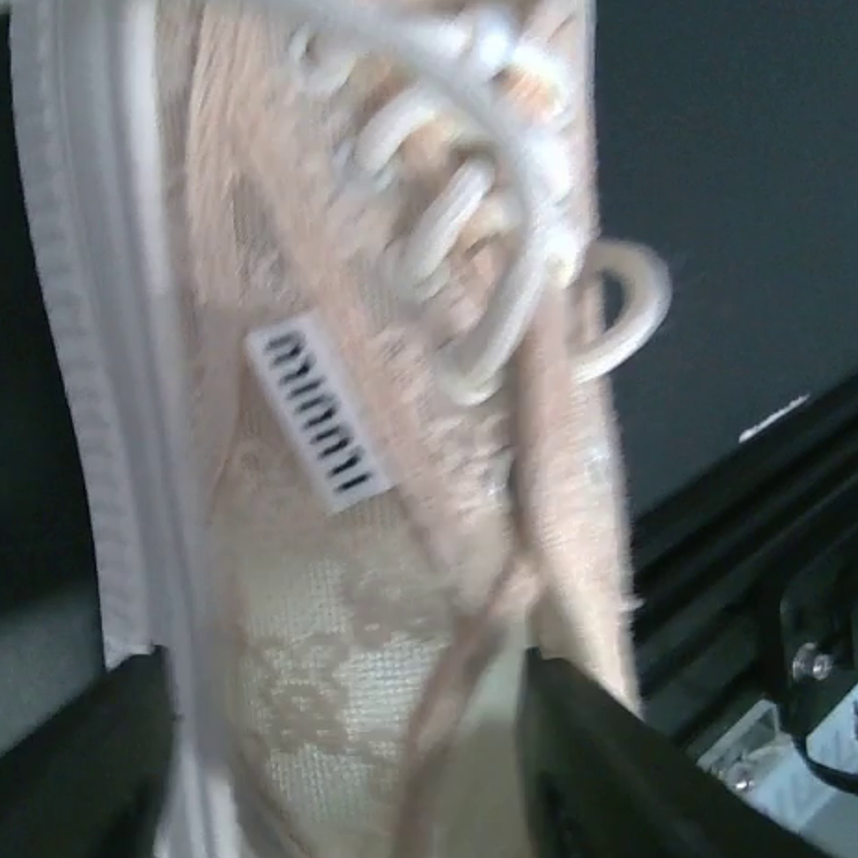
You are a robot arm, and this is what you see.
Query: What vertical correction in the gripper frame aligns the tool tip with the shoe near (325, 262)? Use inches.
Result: up 2.0in
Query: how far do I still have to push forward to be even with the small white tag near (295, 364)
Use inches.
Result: 0.8in
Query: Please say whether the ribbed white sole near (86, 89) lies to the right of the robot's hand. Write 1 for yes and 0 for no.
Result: 0
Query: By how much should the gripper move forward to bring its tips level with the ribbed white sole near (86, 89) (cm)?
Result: 3.6cm
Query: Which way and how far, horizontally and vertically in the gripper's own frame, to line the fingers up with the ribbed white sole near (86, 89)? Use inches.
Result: left 1.4in, up 2.8in
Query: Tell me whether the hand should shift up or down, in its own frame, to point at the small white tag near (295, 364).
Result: up
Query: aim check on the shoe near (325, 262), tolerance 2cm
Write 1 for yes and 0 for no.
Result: 0
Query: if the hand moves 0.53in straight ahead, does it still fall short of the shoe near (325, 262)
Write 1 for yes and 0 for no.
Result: 1
